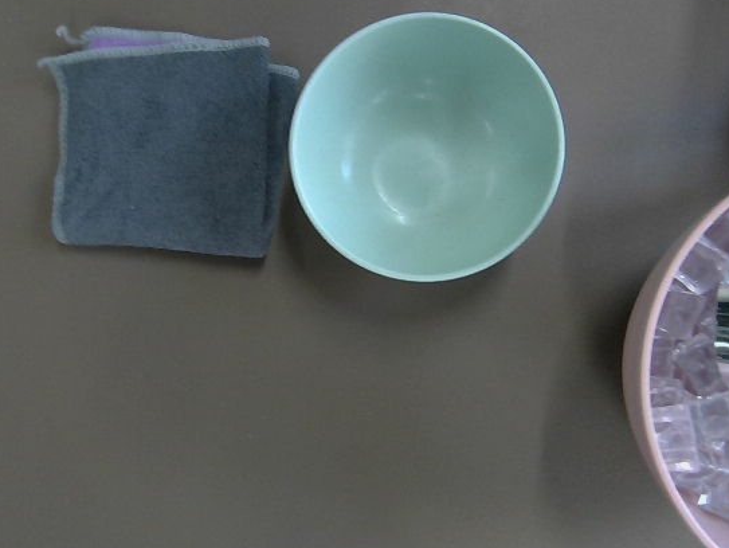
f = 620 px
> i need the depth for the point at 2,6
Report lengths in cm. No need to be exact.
37 cm.
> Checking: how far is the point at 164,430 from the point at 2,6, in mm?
270 mm.
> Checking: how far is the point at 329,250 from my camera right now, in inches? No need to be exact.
14 in.
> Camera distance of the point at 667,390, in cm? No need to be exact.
29 cm.
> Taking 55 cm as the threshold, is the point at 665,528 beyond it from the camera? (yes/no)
No.
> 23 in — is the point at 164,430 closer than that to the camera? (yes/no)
Yes.
